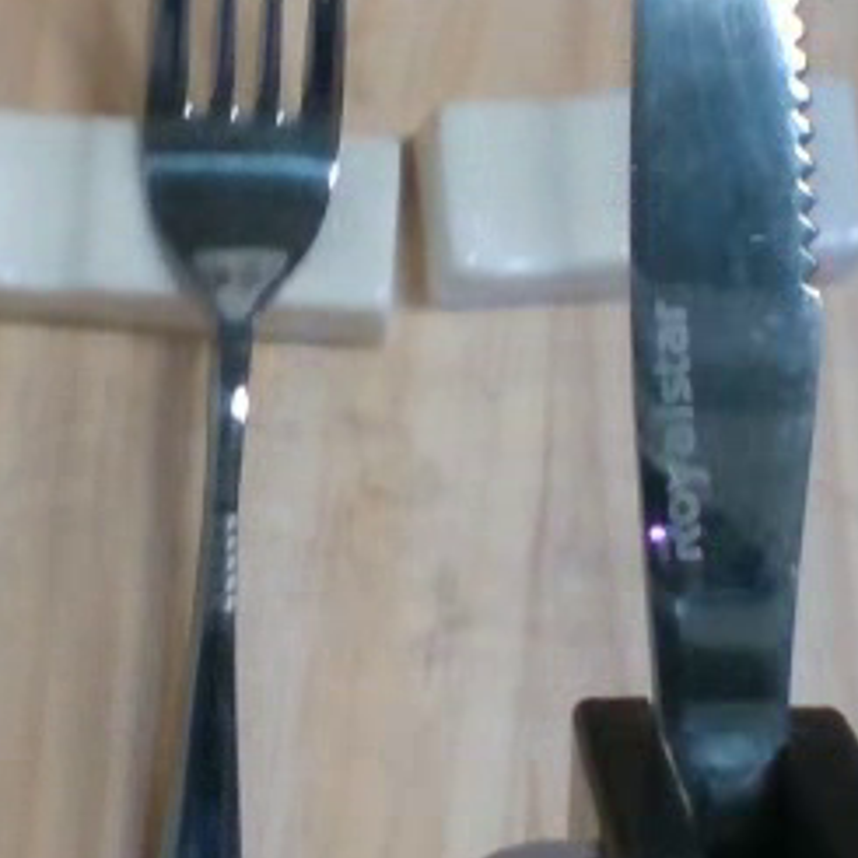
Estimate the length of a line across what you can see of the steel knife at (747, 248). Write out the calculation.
True size ≈ 1.5 cm
Edges: (632, 248), (814, 248)
Size in pixels = 814 − 632 = 182 px
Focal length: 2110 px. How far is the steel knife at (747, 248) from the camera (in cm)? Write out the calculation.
Depth = focal length × true size / size in pixels = 2110 × 1.5 / 182 = 17.4 cm
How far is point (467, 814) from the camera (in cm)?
35.0
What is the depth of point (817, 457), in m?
0.364
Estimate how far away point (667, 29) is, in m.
0.173
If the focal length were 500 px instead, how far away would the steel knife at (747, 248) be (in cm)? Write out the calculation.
Depth = focal length × true size / size in pixels = 500 × 1.5 / 182 = 4.1 cm
